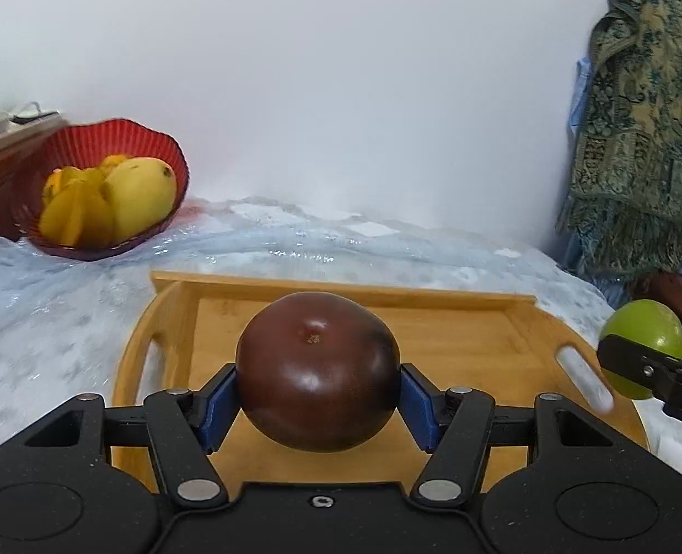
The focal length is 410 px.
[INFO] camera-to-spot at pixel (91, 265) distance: 34.3 cm.
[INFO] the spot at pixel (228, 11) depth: 51.0 cm.
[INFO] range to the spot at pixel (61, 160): 41.6 cm.
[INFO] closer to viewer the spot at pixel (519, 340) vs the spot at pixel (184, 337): The spot at pixel (184, 337).
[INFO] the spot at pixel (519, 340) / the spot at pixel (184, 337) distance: 29.7 cm.
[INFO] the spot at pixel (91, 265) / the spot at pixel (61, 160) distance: 19.1 cm.
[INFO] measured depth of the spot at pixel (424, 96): 62.8 cm.
